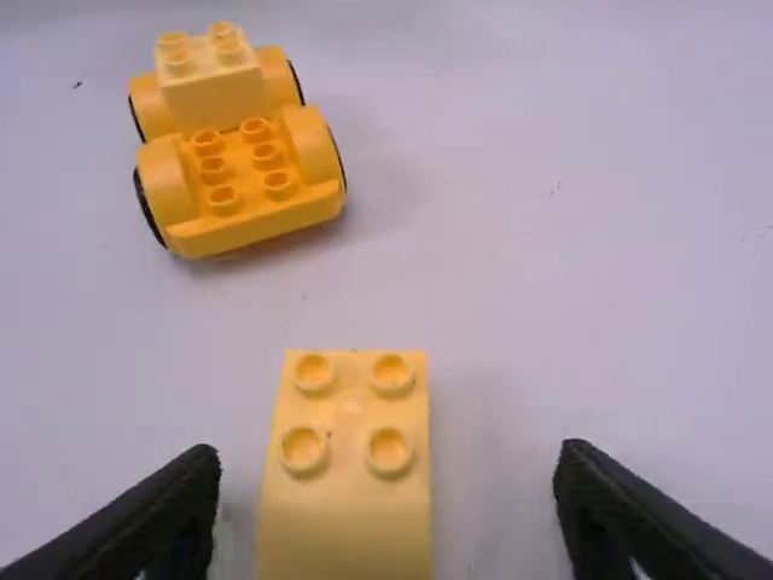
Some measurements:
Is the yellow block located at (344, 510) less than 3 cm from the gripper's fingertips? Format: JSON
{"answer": true}
